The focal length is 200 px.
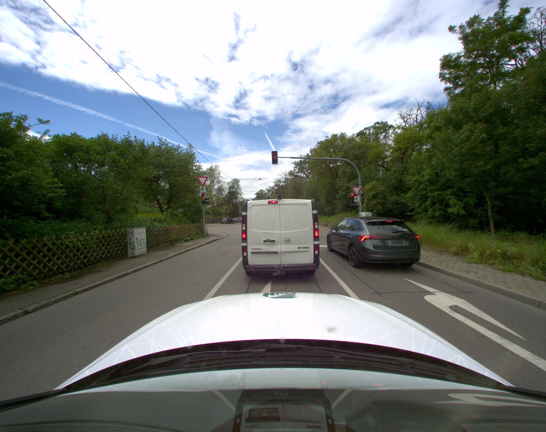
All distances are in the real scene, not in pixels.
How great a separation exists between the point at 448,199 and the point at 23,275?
17.4 m

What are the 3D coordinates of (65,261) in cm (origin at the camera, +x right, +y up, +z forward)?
(-576, -124, 557)

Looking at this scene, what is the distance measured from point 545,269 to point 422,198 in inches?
494

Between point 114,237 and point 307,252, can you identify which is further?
point 114,237

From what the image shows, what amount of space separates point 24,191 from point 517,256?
12.4m

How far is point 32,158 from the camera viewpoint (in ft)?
15.7

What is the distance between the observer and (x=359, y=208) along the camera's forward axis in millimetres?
22989

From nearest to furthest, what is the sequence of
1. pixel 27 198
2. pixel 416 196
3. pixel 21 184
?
1. pixel 21 184
2. pixel 27 198
3. pixel 416 196

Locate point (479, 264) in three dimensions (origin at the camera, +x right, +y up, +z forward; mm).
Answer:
(5454, -1309, 5486)

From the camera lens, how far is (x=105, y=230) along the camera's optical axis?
7.98 metres

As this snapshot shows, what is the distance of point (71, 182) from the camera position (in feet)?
22.1

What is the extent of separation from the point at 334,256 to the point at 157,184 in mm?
12588

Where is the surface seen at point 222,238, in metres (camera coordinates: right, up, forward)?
(-4.11, -1.74, 15.39)

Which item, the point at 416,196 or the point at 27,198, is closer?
the point at 27,198

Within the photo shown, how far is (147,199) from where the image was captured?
45.8 ft

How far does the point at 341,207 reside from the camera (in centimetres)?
2806

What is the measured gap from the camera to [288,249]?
4.71 meters

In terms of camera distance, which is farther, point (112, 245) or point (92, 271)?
point (112, 245)

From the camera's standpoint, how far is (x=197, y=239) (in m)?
13.9

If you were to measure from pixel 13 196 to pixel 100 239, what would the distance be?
254cm

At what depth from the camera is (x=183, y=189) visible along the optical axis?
16.1 metres

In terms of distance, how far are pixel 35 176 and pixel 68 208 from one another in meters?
6.34

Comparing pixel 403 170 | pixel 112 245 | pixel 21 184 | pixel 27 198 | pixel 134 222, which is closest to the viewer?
pixel 21 184
